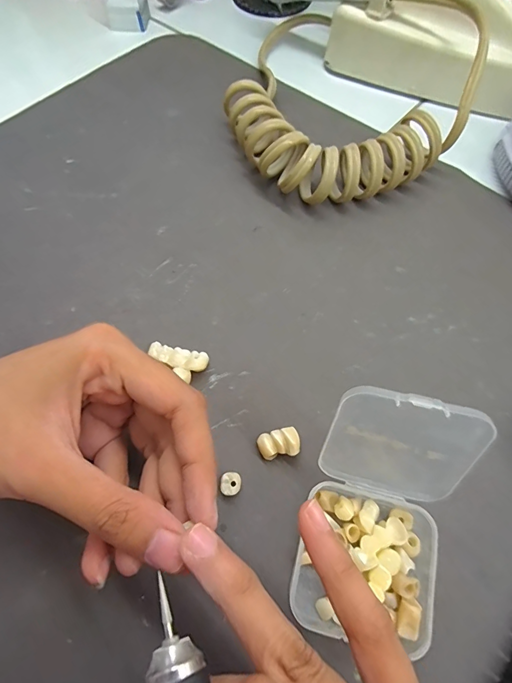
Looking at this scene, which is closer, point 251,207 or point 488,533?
point 488,533

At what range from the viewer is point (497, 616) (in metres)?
0.163

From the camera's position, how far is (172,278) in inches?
9.29

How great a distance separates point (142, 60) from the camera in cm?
33.0

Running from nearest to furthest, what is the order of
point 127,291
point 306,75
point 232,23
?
point 127,291 < point 306,75 < point 232,23

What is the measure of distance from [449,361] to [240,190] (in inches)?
6.94

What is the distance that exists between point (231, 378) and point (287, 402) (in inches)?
1.28

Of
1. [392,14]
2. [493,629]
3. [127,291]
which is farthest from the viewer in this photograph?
[392,14]

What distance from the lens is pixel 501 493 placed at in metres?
0.186

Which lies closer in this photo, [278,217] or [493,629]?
[493,629]

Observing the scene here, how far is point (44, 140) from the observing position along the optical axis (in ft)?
0.911

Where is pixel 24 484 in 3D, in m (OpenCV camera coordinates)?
(-0.075, 0.046, 0.122)

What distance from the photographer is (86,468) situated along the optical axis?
13.0 cm

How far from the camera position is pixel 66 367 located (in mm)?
138

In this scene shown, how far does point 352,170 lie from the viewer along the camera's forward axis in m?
0.237

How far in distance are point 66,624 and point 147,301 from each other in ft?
0.524

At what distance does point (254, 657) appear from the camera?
108mm

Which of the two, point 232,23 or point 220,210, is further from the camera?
point 232,23

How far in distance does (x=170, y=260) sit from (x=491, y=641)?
0.817 feet

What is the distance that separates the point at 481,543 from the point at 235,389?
13.7cm

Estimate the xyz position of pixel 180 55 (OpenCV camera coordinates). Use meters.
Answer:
(-0.065, -0.248, 0.328)

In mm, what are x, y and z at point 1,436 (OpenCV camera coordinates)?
(-85, 32, 126)

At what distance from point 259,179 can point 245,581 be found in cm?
24.4
